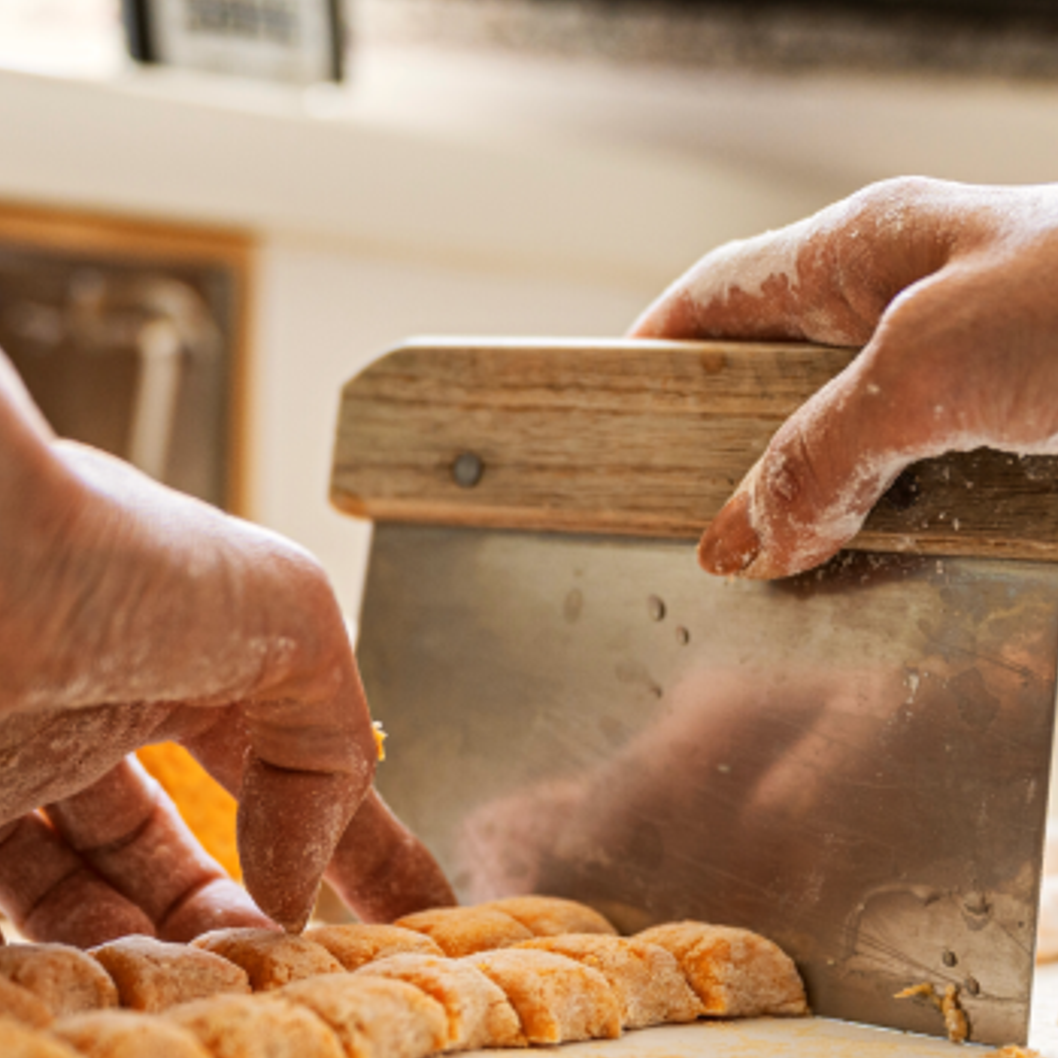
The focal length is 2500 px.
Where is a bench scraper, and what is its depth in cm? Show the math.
Pixel: (716, 680)
Edges: (341, 444), (1038, 862)
Span in pixels = sqrt((1038 - 341)**2 + (862 - 444)**2) = 813 px
Actual span ~ 13.6 cm
Depth = focal length * actual span / span in pixels = 2500 * 13.6 / 813 = 41.8 cm
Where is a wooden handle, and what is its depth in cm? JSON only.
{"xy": [656, 450], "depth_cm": 41.8}
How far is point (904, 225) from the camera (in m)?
0.378
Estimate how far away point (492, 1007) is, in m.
0.370
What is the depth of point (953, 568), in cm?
39.1
